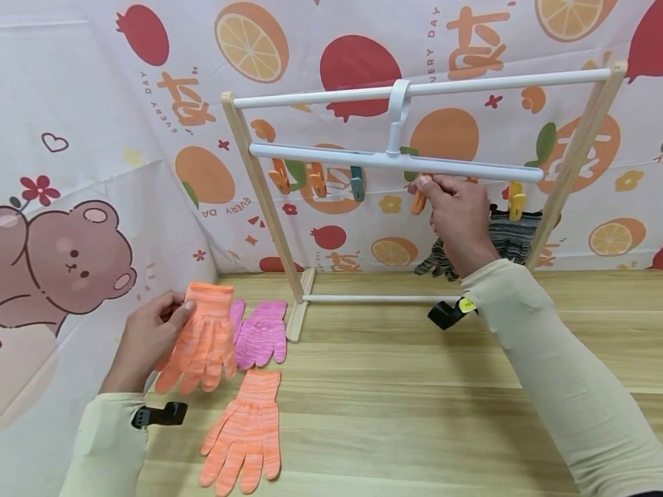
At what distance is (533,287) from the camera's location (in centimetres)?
31.7

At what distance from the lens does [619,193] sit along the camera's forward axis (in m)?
0.577

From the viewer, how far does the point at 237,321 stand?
668mm

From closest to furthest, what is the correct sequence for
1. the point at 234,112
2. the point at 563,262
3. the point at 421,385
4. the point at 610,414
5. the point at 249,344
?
the point at 610,414 < the point at 234,112 < the point at 421,385 < the point at 249,344 < the point at 563,262

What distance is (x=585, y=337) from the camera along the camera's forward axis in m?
0.577

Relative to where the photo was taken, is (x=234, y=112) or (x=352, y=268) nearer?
(x=234, y=112)

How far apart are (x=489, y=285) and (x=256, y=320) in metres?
0.479

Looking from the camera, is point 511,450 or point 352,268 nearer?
point 511,450

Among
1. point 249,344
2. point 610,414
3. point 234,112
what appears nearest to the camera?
point 610,414

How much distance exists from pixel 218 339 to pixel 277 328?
0.162 metres

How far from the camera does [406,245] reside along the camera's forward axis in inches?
27.14

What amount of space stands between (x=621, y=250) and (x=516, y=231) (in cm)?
39.5

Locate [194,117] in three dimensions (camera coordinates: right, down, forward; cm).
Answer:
(-22.4, -23.7, 54.0)

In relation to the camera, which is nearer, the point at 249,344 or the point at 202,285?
the point at 202,285

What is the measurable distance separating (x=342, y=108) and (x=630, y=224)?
611mm

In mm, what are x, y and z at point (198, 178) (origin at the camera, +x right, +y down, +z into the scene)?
(-637, -372, 1580)

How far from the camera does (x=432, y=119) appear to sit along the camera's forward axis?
478mm

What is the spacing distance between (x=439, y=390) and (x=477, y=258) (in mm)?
300

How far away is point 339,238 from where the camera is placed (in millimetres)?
696

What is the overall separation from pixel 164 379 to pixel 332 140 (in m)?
0.471

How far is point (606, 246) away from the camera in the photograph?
25.80 inches

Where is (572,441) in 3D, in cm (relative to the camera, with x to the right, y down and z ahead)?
(21.3, 19.0, 28.2)

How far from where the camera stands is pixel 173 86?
50.9cm
